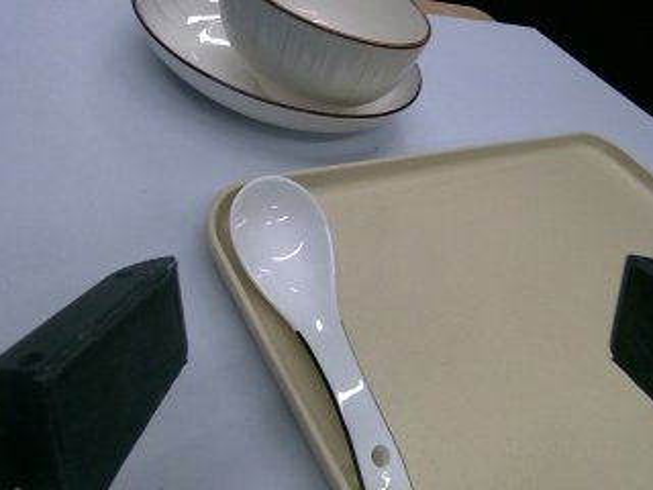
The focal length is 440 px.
Input: Calculate the distance from point <86, 113> to point <245, 19>. I need it in inches. A rough figure will do. Answer in a sentence.
Output: Measured in 3D, the distance from point <86, 113> to point <245, 19> is 4 inches.
Input: Give an estimate of the distance between the bowl near <327, 39> and the spoon near <300, 276>. I need it in inches. A rough figure will do. Answer in a sentence.
Output: The Euclidean distance from the bowl near <327, 39> to the spoon near <300, 276> measures 4 inches.
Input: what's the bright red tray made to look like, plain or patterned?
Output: tray's beige, not red, and plain
Input: Which of the spoon near <300, 276> and point <203, 372> is at the greater distance from the camera? Answer in a sentence.
Output: In terms of distance to the camera, between the spoon near <300, 276> and point <203, 372> the larger belongs to the spoon near <300, 276>.
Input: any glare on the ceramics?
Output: yes, bright reflections on the glaze
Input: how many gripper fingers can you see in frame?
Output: Two gripper fingers are visible.
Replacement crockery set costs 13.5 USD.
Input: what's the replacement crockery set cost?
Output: 13.5 USD
